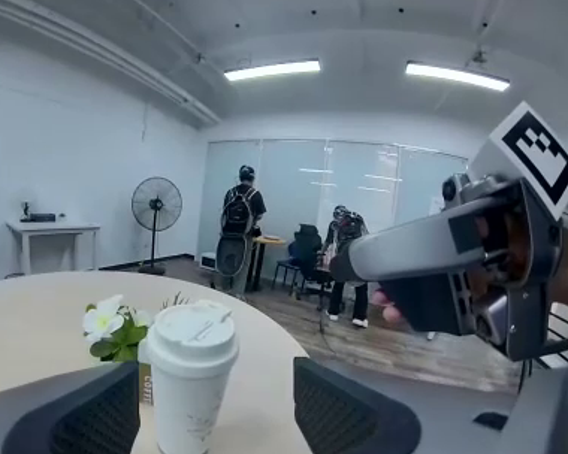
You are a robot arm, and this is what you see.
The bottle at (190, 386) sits 15 cm from the camera.
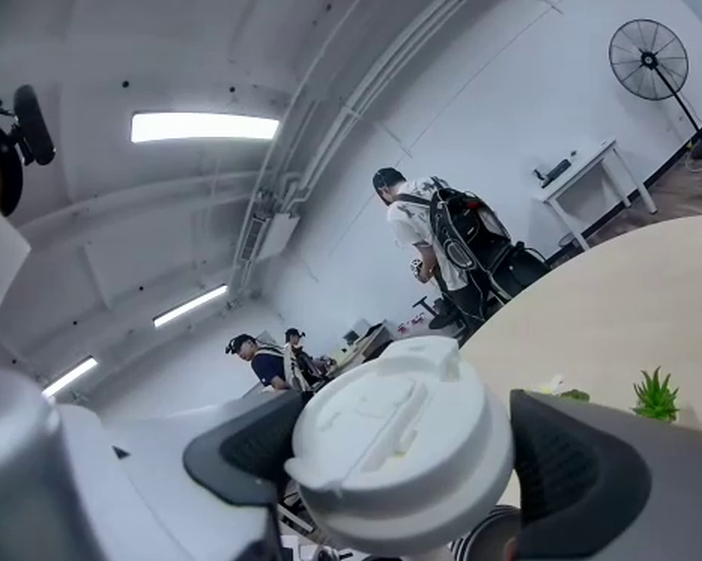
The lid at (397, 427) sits 6 cm from the camera.
